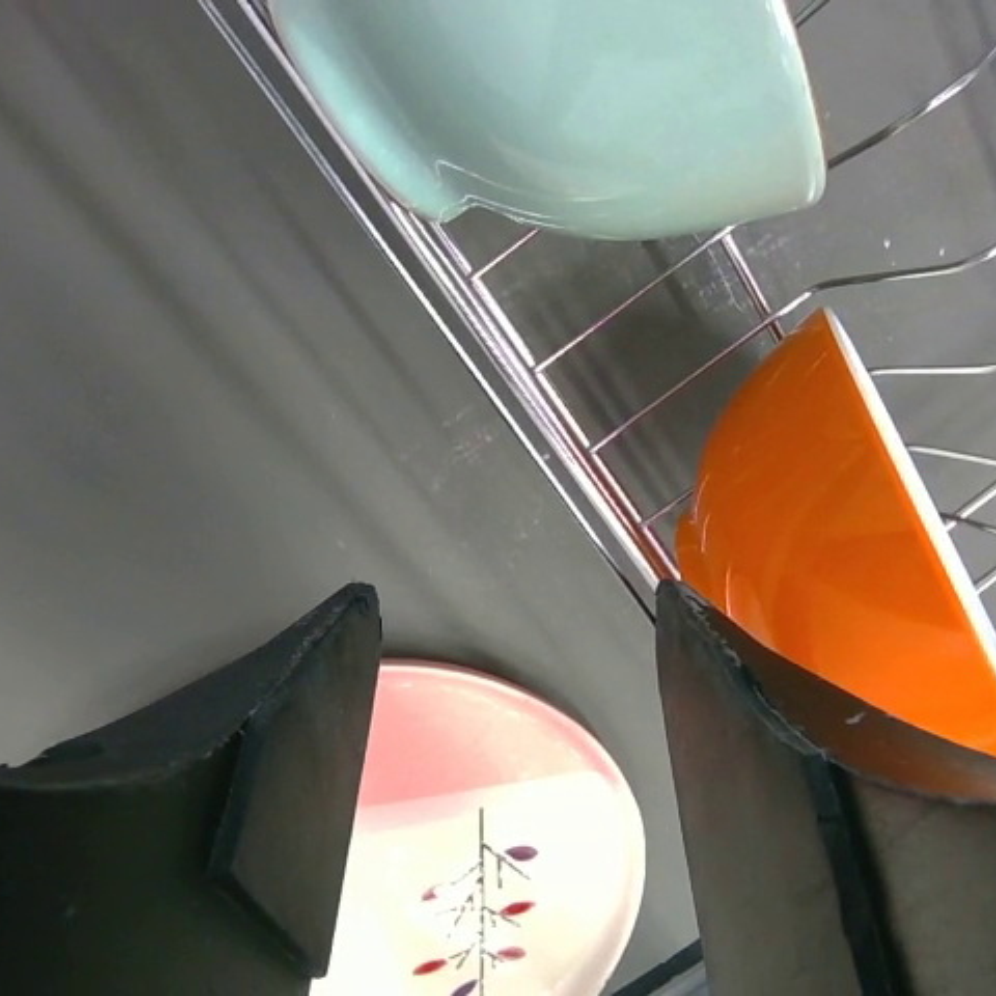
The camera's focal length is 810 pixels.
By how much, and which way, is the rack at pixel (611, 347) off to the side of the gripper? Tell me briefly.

Estimate: 3 cm right.

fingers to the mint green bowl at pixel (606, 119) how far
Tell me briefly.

About 8 cm from the mint green bowl.

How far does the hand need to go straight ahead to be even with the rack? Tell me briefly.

Close to 11 cm.

